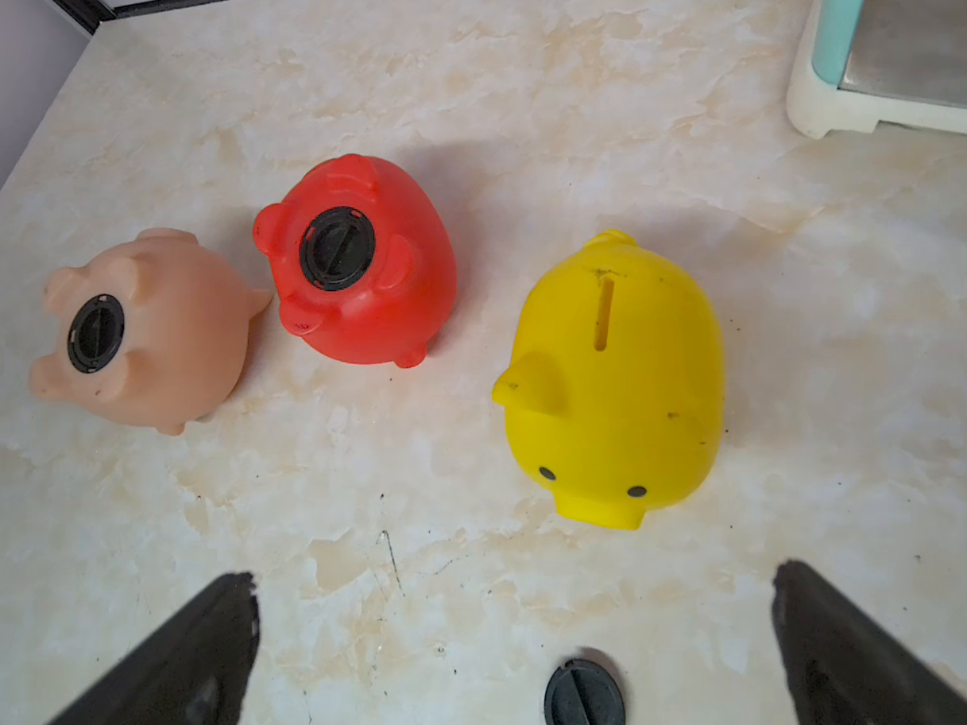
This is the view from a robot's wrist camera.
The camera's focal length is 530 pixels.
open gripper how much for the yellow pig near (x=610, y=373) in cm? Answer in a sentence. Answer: It measures about 10.3 cm.
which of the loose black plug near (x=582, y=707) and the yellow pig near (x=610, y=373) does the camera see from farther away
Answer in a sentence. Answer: The loose black plug is deeper.
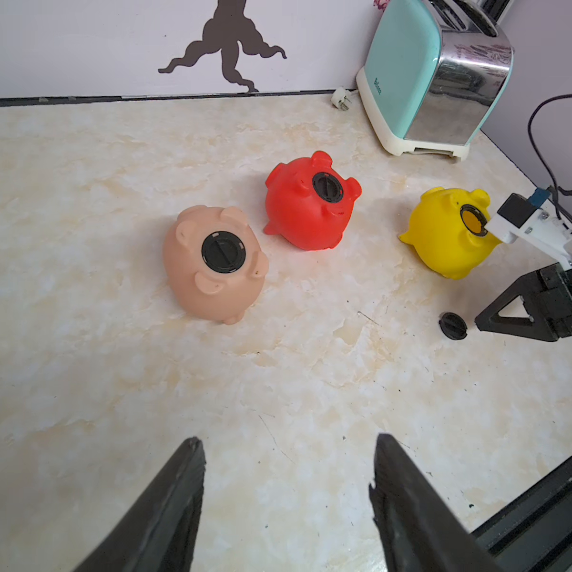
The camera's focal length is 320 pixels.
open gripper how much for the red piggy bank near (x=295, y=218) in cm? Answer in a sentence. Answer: It measures about 11.5 cm.
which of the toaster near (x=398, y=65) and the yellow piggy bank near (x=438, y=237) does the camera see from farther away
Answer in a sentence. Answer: The toaster is deeper.
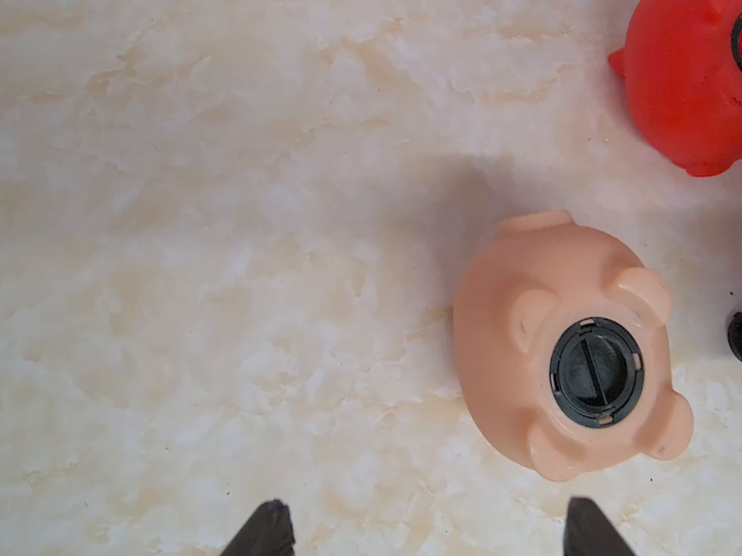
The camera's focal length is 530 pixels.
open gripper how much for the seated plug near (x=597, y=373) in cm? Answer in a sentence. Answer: It measures about 4.2 cm.
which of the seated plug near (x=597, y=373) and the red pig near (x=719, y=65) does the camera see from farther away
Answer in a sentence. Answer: The red pig is deeper.
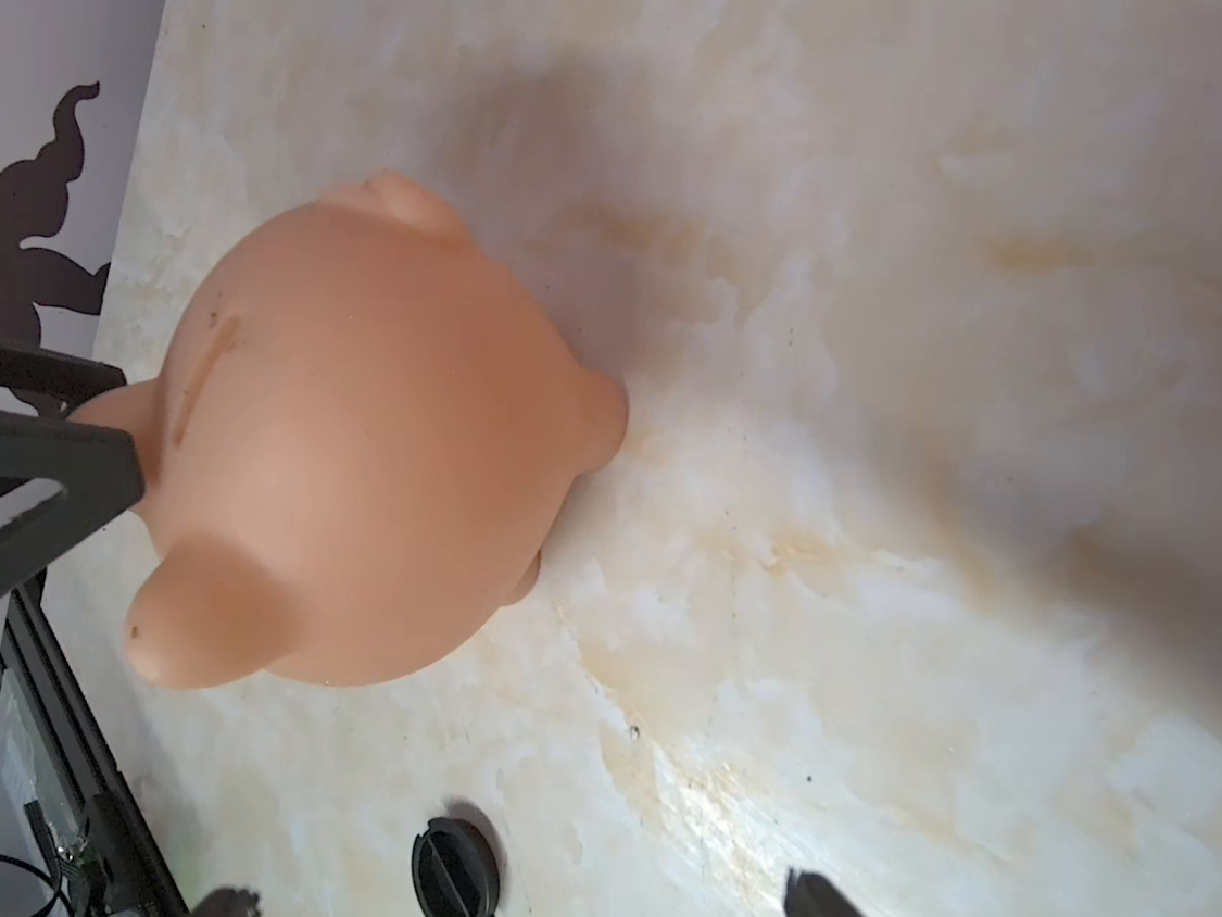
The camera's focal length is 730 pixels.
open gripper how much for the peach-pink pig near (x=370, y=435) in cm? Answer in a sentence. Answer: It measures about 11.0 cm.
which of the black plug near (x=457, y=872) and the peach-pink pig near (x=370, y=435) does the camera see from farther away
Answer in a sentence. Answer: The black plug is deeper.
